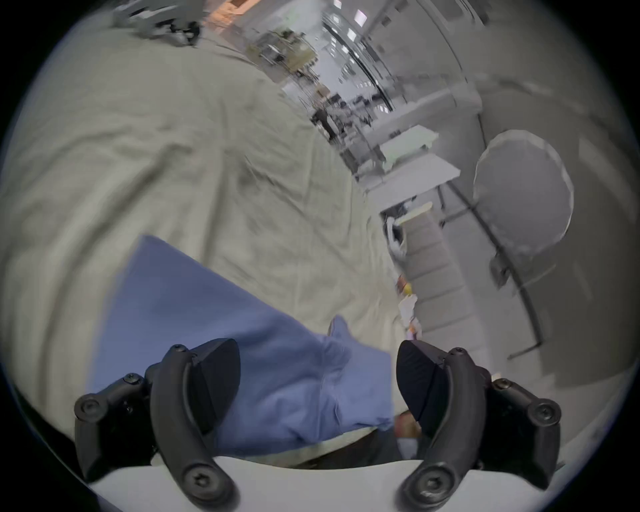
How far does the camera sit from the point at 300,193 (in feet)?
1.177

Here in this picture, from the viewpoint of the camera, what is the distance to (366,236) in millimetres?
676

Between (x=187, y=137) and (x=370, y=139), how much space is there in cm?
600.6

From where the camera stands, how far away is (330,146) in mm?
886

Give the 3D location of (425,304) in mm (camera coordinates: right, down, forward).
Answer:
(569, 256, 906)

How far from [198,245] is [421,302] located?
1055mm

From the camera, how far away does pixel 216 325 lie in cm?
12.6

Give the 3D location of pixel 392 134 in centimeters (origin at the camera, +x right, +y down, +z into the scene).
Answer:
(219.0, -373.0, 473.9)

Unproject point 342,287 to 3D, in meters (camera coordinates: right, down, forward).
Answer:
(0.042, 0.059, 0.356)

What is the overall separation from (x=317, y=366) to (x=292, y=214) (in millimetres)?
227

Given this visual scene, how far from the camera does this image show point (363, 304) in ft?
1.371

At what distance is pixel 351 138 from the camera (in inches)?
167.74

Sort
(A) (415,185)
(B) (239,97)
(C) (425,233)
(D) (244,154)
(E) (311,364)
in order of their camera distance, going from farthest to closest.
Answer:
1. (A) (415,185)
2. (C) (425,233)
3. (B) (239,97)
4. (D) (244,154)
5. (E) (311,364)

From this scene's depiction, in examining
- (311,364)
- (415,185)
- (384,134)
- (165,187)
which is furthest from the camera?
(384,134)

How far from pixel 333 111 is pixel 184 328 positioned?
4.337 meters

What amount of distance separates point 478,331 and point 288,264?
39.02 inches

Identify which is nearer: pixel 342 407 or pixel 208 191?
pixel 208 191

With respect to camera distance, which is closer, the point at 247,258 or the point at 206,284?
the point at 206,284

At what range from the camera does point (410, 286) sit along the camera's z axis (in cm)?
100.4

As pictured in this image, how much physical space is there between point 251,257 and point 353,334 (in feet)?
0.774

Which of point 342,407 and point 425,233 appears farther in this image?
point 425,233

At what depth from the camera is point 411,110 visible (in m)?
4.107

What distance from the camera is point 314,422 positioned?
0.539ft
